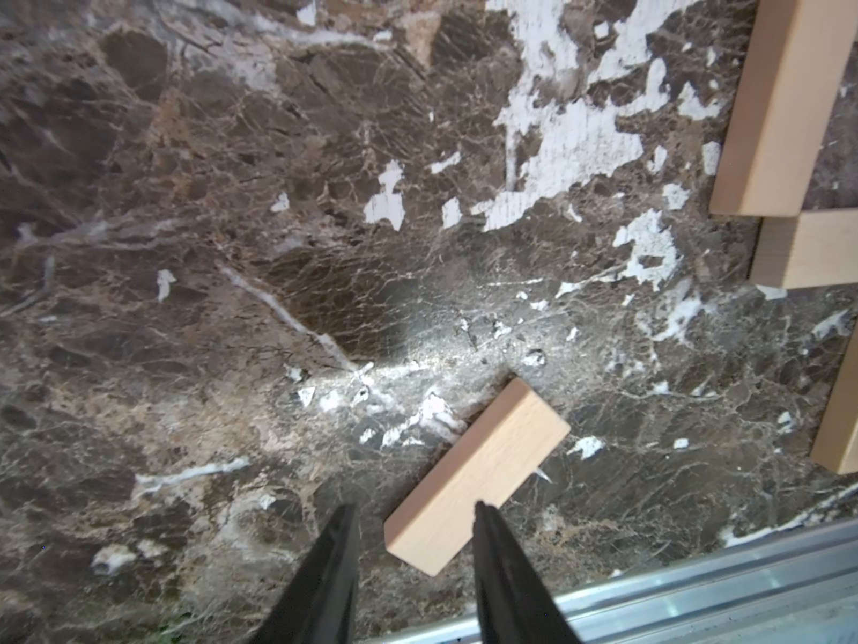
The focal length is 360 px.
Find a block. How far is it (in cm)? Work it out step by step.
Location: (519, 430)
Endpoints: (402, 559), (544, 401)
Apparent size = √((544 − 402)² + (559 − 401)²) = 212 px
True size ≈ 8.9 cm
Distance = focal length × true size / apparent size = 360 × 8.9 / 212 = 15.1 cm
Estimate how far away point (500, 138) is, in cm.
12.9
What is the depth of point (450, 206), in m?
0.13
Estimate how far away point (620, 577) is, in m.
0.21
